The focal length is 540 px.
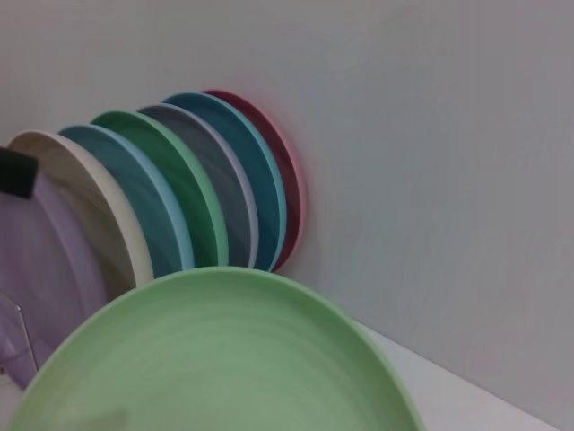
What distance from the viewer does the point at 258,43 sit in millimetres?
461

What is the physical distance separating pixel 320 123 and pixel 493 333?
21.9 cm

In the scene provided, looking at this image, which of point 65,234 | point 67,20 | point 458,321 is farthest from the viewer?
point 67,20

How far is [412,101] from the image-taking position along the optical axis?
400 mm

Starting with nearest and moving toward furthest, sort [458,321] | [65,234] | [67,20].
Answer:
[65,234] → [458,321] → [67,20]

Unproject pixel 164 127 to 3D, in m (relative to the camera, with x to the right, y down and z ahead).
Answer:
(-0.100, -0.069, 0.423)

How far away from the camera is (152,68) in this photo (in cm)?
55.1

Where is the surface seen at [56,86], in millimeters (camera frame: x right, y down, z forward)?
(-294, -161, 679)

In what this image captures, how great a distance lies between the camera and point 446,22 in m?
0.366

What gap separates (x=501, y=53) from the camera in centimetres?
35.4

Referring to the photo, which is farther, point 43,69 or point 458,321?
point 43,69

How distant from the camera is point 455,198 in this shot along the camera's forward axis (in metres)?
0.409

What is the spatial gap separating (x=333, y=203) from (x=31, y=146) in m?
0.243

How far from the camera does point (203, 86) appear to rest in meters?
0.521

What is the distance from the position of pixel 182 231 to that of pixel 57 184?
9.9 centimetres

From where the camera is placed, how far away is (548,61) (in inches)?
13.39

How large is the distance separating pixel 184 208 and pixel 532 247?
0.255 metres

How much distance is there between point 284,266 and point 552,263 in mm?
250

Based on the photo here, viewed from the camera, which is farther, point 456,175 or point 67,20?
point 67,20

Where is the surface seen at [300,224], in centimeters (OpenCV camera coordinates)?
(0.6, 0.7, 49.1)

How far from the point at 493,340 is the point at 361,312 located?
122 millimetres

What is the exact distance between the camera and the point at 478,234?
1.339 feet

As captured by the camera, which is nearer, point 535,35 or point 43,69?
point 535,35
